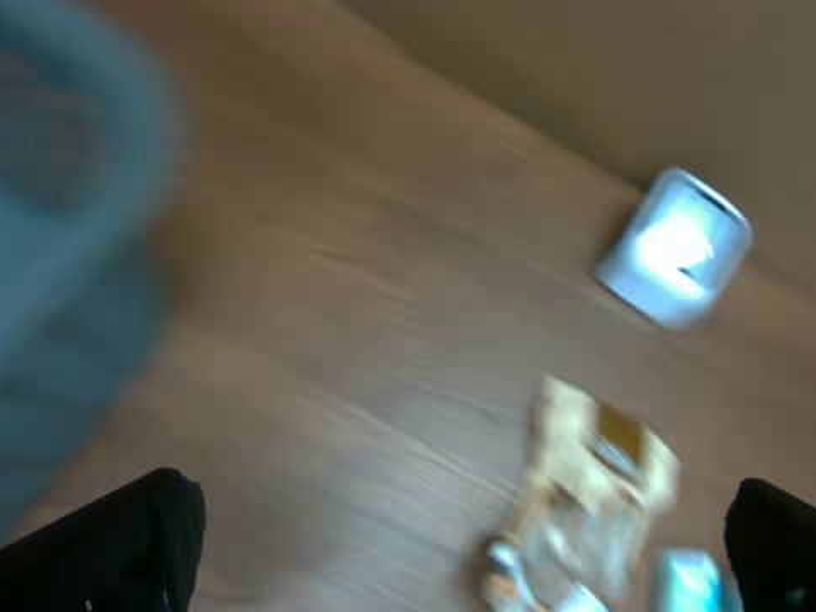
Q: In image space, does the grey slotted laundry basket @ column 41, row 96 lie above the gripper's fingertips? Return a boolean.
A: True.
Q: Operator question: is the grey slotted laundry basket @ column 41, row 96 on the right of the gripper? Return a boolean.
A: false
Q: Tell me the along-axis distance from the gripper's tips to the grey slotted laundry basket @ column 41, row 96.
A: It's 231 mm.
